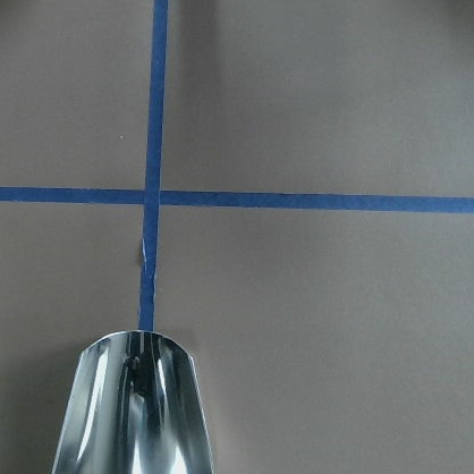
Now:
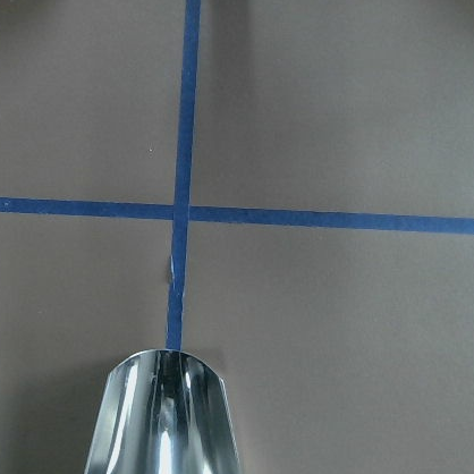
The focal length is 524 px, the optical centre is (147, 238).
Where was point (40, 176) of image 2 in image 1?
[14, 164]
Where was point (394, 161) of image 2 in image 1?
[357, 143]
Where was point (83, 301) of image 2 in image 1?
[57, 285]
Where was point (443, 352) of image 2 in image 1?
[409, 328]
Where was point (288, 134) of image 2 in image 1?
[255, 119]
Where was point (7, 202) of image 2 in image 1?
out of view
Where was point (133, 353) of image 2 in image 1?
[105, 334]
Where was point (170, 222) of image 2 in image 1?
[141, 207]
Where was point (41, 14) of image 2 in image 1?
[14, 7]
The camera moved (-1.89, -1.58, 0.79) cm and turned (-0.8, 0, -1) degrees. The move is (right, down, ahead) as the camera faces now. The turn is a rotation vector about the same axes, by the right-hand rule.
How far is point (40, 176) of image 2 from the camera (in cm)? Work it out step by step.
Same point in image 1: (14, 164)
Lens distortion: small
Corrected for the turn = (14, 164) rotated by (0.8, 0, 1) degrees = (15, 154)
Parallax in x = 15 - 40 = -25 px
Pixels from centre = 15 - 147 = -132 px
Depth = (focal length * move right - pixels from centre * move ahead) / parallax = (524 * (-1.89) - (-132) * 0.79) / (-25) = (-990.36 - (-104.28)) / (-25) = -886.08 / (-25) = 35.4 cm
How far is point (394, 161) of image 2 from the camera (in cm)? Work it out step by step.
Same point in image 1: (357, 143)
Lens distortion: small
Corrected for the turn = (357, 143) rotated by (0.8, 0, 1) degrees = (359, 139)
Parallax in x = 359 - 394 = -35 px
Pixels from centre = 359 - 147 = 212 px
Depth = (focal length * move right - pixels from centre * move ahead) / parallax = (524 * (-1.89) - 212 * 0.79) / (-35) = (-990.36 - 167.48) / (-35) = -1157.84 / (-35) = 33.1 cm
